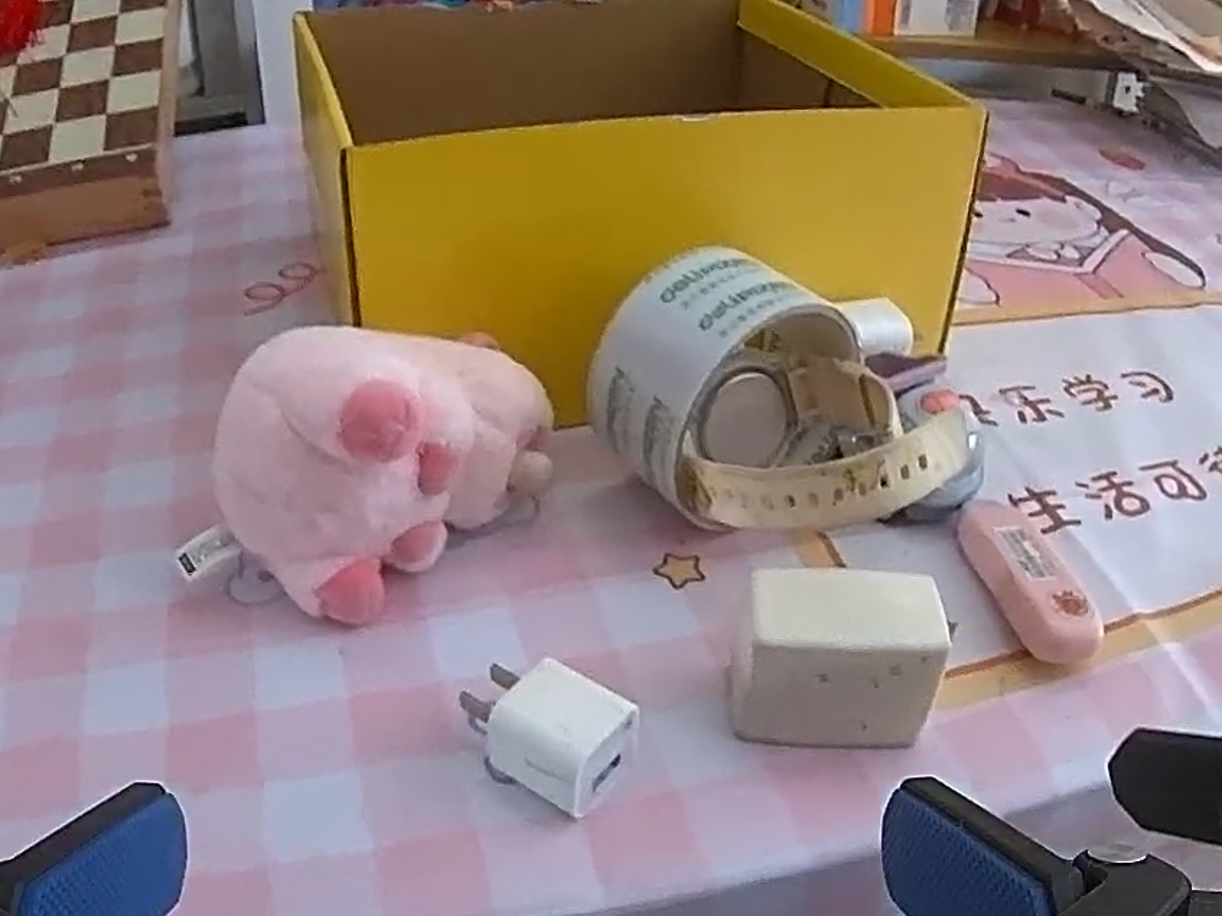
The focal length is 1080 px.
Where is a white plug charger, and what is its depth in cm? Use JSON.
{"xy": [557, 740], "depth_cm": 26.0}
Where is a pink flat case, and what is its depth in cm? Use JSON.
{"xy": [1033, 582], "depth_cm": 31.1}
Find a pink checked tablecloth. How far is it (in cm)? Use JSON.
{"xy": [74, 690], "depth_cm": 30.2}
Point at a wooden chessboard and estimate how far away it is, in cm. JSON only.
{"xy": [67, 84], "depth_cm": 54.1}
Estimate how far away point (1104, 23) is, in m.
0.691
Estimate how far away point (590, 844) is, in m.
0.265
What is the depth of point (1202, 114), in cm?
66.9
